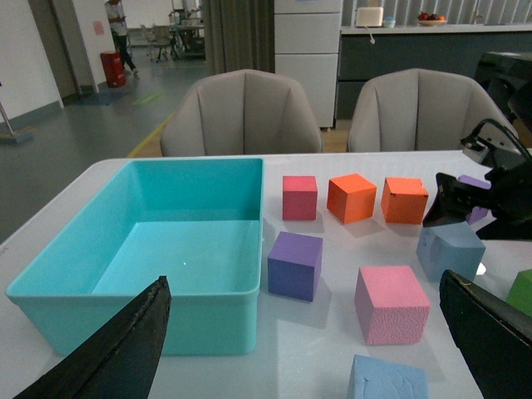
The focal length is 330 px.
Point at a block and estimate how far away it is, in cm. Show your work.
Pixel: (392, 305)
Endpoints: (392, 266), (392, 343)
Size in pixels = 343 - 266 = 77 px
Actual size ~ 8.4 cm
Depth = focal length * actual size / size in pixels = 330 * 8.4 / 77 = 36.0 cm
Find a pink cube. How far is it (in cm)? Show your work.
Pixel: (300, 189)
Endpoints: (300, 176), (300, 219)
Size in pixels = 219 - 176 = 43 px
Actual size ~ 7.6 cm
Depth = focal length * actual size / size in pixels = 330 * 7.6 / 43 = 58.3 cm
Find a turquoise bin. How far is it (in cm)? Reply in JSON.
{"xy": [178, 219], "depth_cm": 59.7}
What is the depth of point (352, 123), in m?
0.97
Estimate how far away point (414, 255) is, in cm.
50.1
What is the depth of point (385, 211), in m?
0.58
